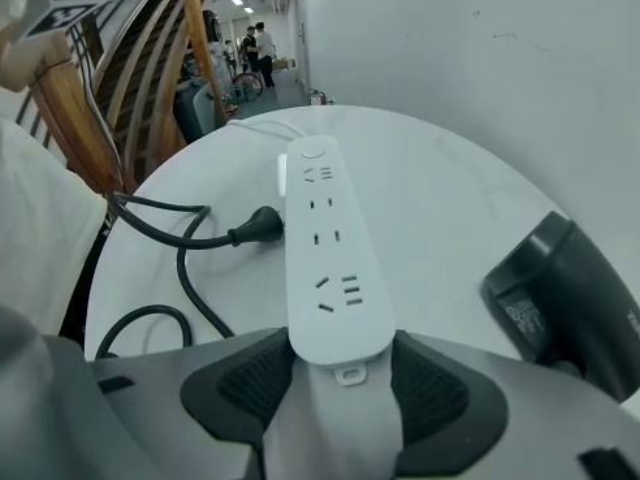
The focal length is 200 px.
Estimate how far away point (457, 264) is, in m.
0.142
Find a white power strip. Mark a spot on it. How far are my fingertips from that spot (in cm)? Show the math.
Where the fingertips would meet: at (334, 330), depth ~ 10.7 cm
White power strip: at (341, 321), depth ~ 8.5 cm
Ahead = object depth - fingertip depth = 8.5 - 10.7 = -2.2 cm
Right of the fingertips ~ 0.4 cm
Down from the fingertips ~ -1.5 cm
Total distance = sqrt(ahead**2 + right**2 + down**2) = sqrt((-2.2)**2 + 0.4**2 + (-1.5)**2) = 2.7 cm
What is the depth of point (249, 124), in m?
0.291
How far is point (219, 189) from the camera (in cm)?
19.1
